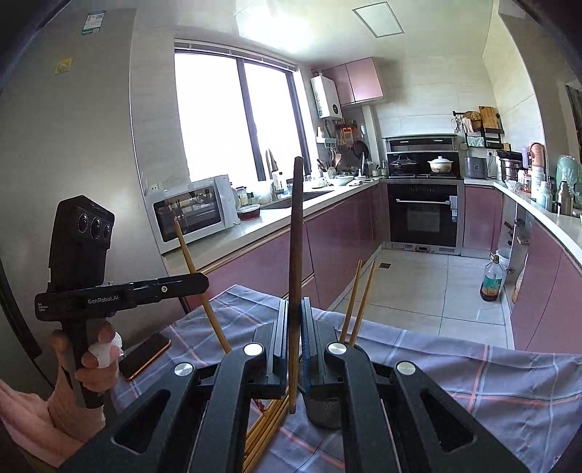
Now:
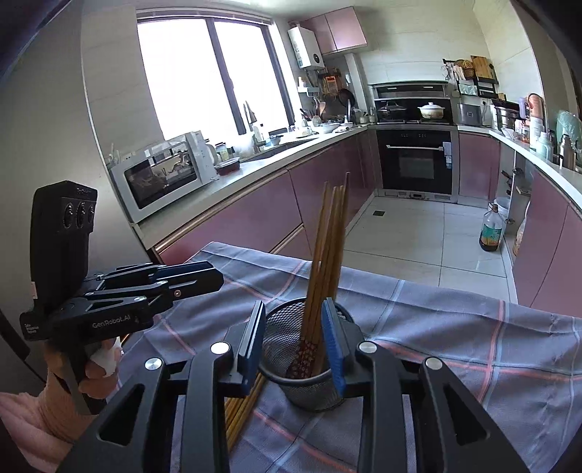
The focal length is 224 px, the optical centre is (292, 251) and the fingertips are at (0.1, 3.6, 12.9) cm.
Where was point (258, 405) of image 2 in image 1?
[284, 424]
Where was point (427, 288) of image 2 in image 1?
[427, 336]
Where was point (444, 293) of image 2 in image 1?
[440, 340]
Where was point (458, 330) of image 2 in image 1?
[448, 368]
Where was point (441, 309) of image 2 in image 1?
[435, 353]
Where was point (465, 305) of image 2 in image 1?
[455, 349]
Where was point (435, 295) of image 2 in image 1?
[432, 342]
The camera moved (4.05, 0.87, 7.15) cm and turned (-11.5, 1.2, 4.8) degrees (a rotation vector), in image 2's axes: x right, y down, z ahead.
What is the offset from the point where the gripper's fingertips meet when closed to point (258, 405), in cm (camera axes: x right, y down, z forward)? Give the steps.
In image 1: (284, 424)
Lens distortion: too large to triangulate
Estimated depth ≈ 21.3 cm
Right of the camera ≈ -3.9 cm
Down from the camera ≈ 17.8 cm
From the fingertips = (right, down, depth) − fingertips = (-3.9, 17.8, 21.3) − (0.1, 3.6, 12.9) = (-4.0, 14.2, 8.4) cm
Between the fingers? no
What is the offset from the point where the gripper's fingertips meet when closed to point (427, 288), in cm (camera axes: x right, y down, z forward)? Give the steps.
In image 1: (427, 336)
Lens distortion: too large to triangulate
Estimated depth ≈ 27.5 cm
Right of the camera ≈ 19.3 cm
Down from the camera ≈ 5.2 cm
From the fingertips = (right, down, depth) − fingertips = (19.3, 5.2, 27.5) − (0.1, 3.6, 12.9) = (19.2, 1.6, 14.6) cm
Between the fingers? no
